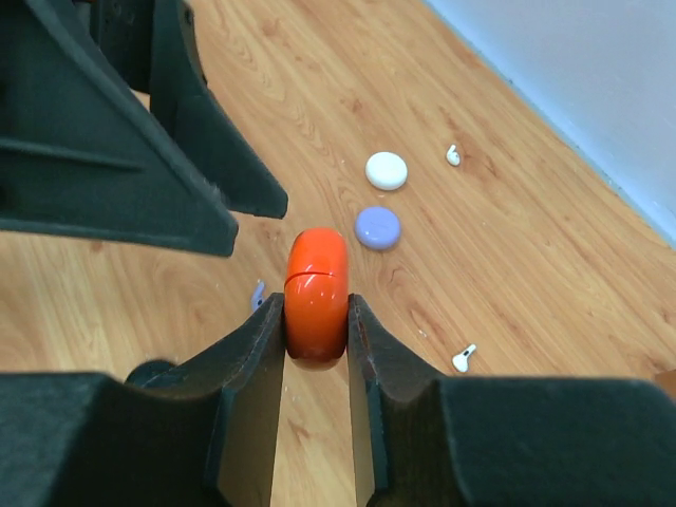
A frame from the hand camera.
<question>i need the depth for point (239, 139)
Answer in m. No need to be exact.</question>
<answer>0.21</answer>
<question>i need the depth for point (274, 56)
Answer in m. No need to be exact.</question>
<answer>0.57</answer>
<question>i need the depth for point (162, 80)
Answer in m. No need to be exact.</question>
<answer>0.20</answer>
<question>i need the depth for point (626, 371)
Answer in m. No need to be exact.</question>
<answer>0.42</answer>
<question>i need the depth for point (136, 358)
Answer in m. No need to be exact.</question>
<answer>0.36</answer>
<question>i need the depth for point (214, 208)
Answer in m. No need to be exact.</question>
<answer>0.13</answer>
